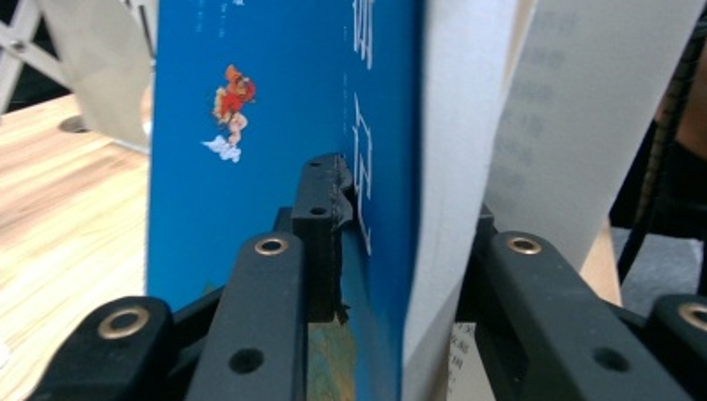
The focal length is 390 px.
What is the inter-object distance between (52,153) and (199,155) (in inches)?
11.42

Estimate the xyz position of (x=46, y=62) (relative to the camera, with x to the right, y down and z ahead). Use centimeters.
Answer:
(-25.2, -11.3, 31.1)

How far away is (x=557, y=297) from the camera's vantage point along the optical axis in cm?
6.2

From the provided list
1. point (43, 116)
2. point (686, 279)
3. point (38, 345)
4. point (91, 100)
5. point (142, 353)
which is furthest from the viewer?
point (686, 279)

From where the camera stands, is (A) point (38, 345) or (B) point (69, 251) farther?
(B) point (69, 251)

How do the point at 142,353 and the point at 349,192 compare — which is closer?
the point at 142,353

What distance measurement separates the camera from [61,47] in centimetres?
31.3

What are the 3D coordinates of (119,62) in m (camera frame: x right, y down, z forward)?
(-0.191, -0.112, 0.310)

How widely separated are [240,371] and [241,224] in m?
0.119

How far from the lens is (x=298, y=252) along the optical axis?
74mm

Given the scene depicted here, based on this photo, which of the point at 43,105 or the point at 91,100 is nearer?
the point at 91,100

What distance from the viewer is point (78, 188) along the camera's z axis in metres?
0.312

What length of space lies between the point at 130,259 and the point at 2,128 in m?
0.267

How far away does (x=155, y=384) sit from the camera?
5.6 centimetres

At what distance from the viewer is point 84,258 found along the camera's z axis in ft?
0.828

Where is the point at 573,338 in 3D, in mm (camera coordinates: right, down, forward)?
(31, 19, 54)

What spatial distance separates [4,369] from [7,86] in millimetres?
218

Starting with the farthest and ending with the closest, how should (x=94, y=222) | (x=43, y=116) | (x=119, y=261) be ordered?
(x=43, y=116), (x=94, y=222), (x=119, y=261)

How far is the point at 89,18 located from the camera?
0.981 feet

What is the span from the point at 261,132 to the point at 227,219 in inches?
1.61

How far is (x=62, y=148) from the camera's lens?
36.1 centimetres

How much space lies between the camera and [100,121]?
0.349 meters

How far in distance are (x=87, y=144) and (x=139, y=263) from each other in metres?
0.192
